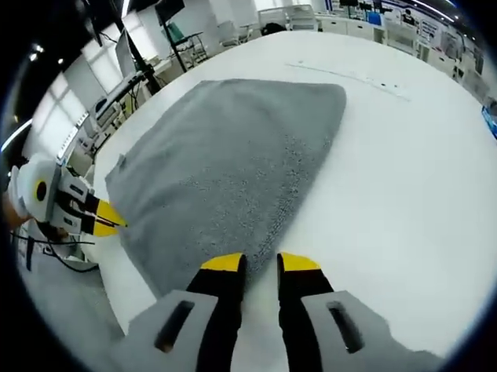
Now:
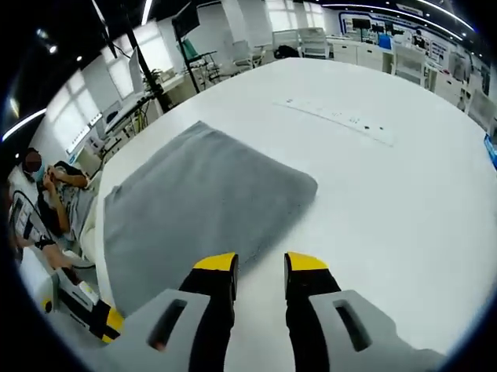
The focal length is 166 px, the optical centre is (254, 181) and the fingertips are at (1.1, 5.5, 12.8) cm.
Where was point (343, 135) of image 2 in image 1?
[362, 90]
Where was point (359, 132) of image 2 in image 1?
[377, 88]
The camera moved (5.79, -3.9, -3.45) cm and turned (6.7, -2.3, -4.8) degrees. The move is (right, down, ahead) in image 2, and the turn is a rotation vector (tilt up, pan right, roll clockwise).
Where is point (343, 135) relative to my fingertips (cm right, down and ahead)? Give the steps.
Match in image 1: (362, 90)
Lens distortion: too large to triangulate
Estimated depth ≈ 25.0 cm
Right of the camera ≈ 15.3 cm
Down from the camera ≈ -7.9 cm
Offset = (right, down, depth) − fingertips = (15.3, -7.9, 25.0) − (1.1, 5.5, 12.8) = (14.2, -13.4, 12.2) cm
Between the fingers? no
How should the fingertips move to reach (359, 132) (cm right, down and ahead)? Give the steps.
Match in image 1: (377, 88)
Lens distortion: too large to triangulate
Estimated depth ≈ 24.7 cm
Right of the camera ≈ 18.8 cm
Down from the camera ≈ -8.8 cm
Offset = (right, down, depth) − fingertips = (18.8, -8.8, 24.7) − (1.1, 5.5, 12.8) = (17.7, -14.3, 11.9) cm
Between the fingers? no
